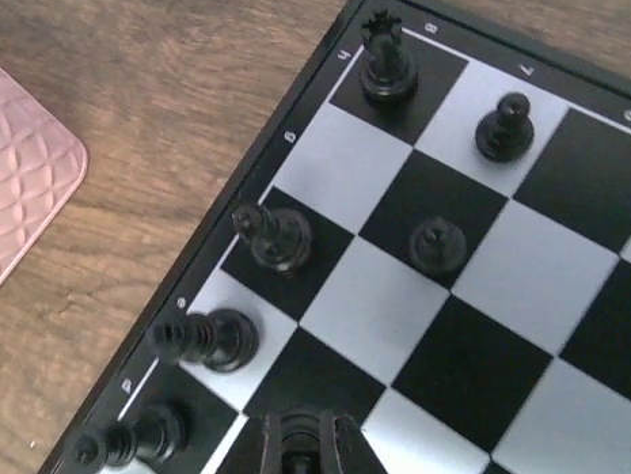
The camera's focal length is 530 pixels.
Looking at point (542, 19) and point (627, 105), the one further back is point (542, 19).
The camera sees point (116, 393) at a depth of 16.6 cm.
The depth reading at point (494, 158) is 15.4 cm.
